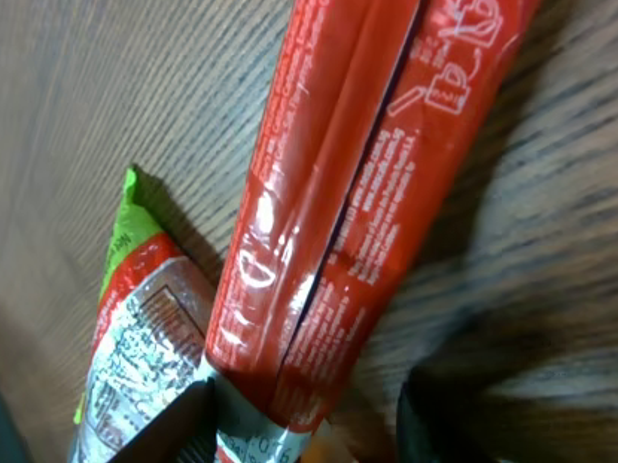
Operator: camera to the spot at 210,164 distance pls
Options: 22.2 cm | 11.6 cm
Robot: 11.6 cm
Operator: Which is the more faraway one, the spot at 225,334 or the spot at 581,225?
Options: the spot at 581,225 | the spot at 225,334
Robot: the spot at 225,334
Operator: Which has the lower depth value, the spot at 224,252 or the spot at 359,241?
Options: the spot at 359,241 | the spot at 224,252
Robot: the spot at 359,241
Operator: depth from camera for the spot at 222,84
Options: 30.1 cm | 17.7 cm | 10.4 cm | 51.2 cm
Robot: 10.4 cm
